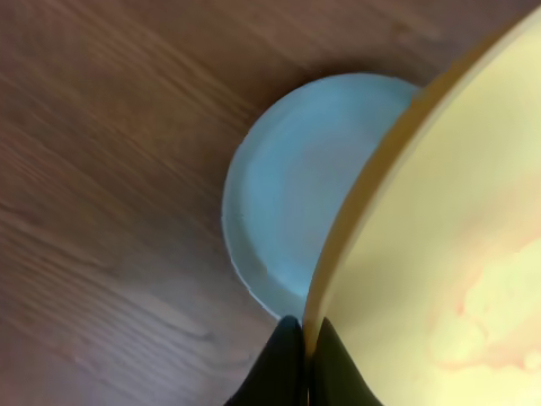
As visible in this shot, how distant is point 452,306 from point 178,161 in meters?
0.21

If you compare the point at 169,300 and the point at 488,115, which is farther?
the point at 169,300

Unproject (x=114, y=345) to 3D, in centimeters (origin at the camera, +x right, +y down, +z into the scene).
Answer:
(-12.0, 11.1, 29.4)

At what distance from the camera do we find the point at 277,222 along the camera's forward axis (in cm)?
27.1

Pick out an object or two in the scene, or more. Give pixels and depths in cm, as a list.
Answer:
- light blue plate (298, 192): 26.8 cm

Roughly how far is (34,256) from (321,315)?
27.9 cm

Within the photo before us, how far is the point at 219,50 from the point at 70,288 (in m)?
0.21

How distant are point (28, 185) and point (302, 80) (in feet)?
0.70

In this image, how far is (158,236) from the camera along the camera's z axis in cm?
28.1

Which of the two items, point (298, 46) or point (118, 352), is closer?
point (298, 46)

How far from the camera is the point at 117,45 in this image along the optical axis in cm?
26.5

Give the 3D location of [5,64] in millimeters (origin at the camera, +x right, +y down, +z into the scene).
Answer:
(-183, -96, 270)

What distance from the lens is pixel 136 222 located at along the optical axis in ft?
0.92

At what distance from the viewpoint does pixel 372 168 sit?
0.08 m

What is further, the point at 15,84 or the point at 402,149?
the point at 15,84

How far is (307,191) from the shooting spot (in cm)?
26.8

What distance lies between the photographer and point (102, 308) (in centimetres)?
29.1

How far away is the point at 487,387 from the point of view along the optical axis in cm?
12.7
